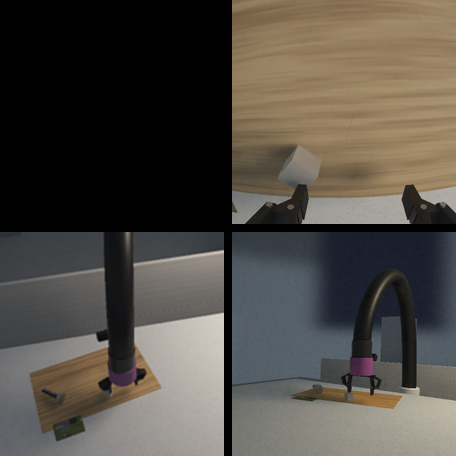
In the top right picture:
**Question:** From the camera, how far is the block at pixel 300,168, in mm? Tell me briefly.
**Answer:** 140 mm from the camera.

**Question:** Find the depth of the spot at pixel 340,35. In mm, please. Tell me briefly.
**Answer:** 129 mm from the camera.

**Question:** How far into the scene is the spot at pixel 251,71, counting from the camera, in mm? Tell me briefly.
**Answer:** Looks like 138 mm.

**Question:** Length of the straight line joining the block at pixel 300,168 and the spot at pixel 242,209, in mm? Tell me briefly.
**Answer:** I'd say 132 mm.

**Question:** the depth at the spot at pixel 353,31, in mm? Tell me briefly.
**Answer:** It's roughly 128 mm from the lens.

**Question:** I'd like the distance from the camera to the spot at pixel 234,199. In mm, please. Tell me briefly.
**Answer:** Looks like 190 mm.

